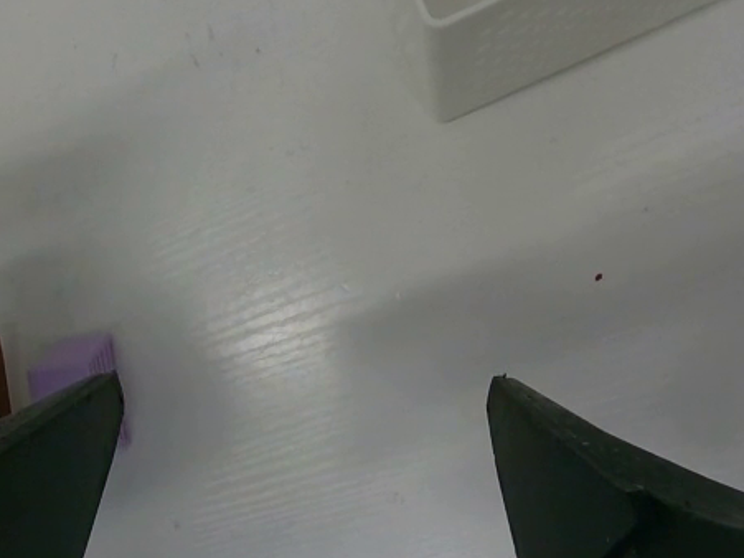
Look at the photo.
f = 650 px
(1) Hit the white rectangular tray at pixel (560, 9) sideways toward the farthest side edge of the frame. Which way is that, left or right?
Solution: left
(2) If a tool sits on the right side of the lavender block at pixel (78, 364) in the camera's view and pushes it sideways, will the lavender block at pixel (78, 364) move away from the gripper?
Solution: yes
